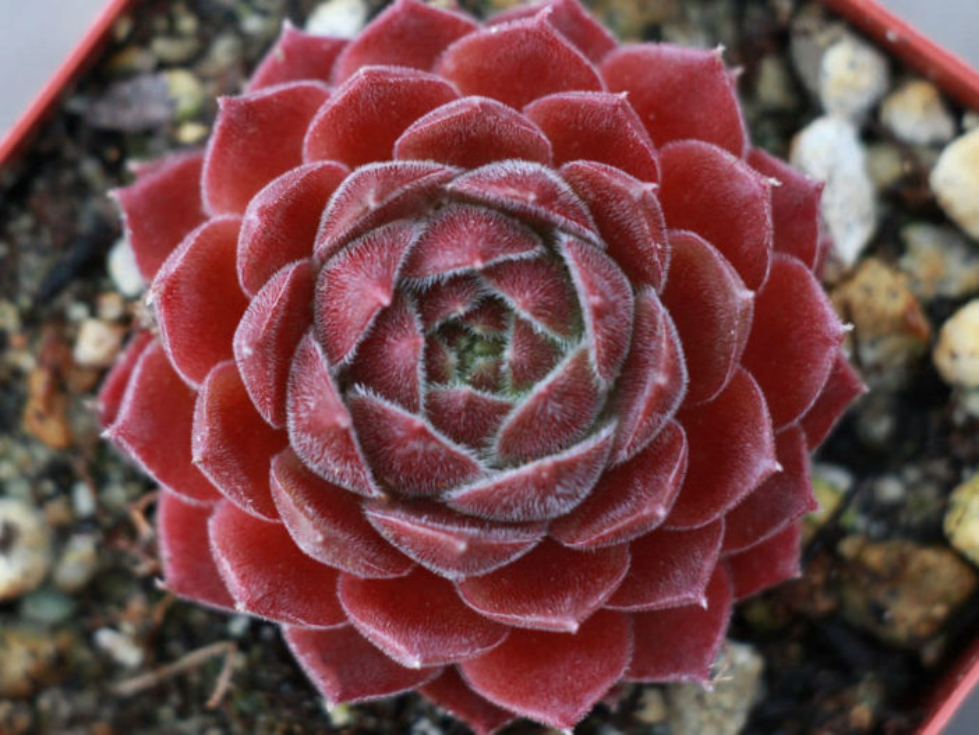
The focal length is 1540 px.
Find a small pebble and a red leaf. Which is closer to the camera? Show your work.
Small pebble: at (841, 183), depth: about 13.7 cm
Red leaf: at (452, 537), depth: about 10.4 cm
Compare the depths: 10.4 < 13.7
Closer to the camera: red leaf
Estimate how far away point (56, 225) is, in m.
0.142
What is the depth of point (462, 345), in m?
0.110
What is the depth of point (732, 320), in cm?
10.8
